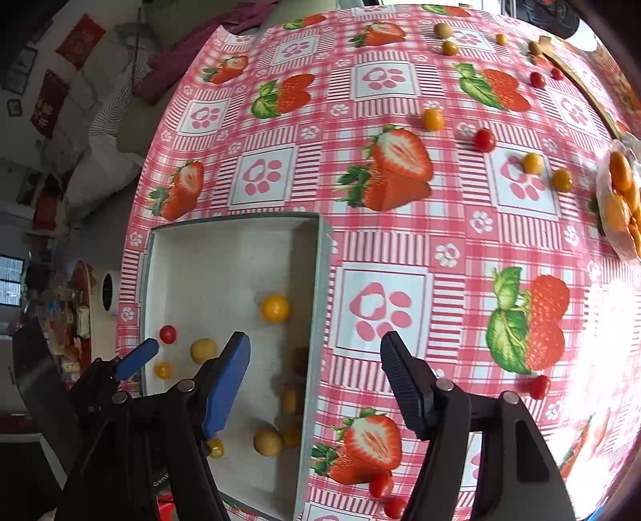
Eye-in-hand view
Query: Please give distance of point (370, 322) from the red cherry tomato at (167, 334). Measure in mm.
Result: 220
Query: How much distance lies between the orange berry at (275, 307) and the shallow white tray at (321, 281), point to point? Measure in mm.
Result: 42
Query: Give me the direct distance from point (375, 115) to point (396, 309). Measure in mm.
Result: 182
